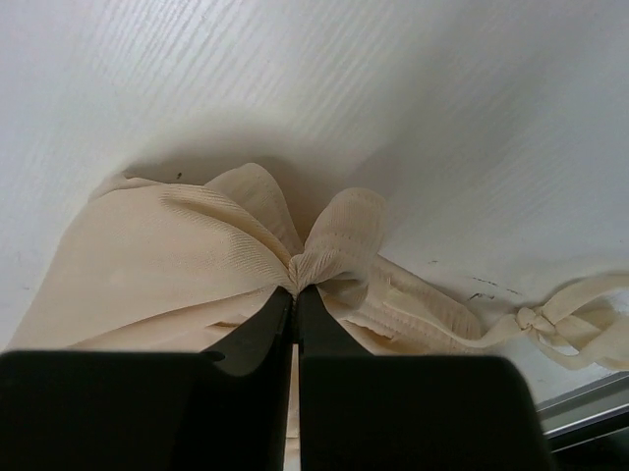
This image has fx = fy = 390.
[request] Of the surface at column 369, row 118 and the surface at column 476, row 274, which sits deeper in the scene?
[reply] The surface at column 476, row 274.
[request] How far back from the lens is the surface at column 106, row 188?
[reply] 0.189 m.
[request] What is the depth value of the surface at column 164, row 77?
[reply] 0.159 m.
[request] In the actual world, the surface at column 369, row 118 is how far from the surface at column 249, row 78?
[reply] 0.052 m.
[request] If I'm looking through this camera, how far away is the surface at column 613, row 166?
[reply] 0.169 m.
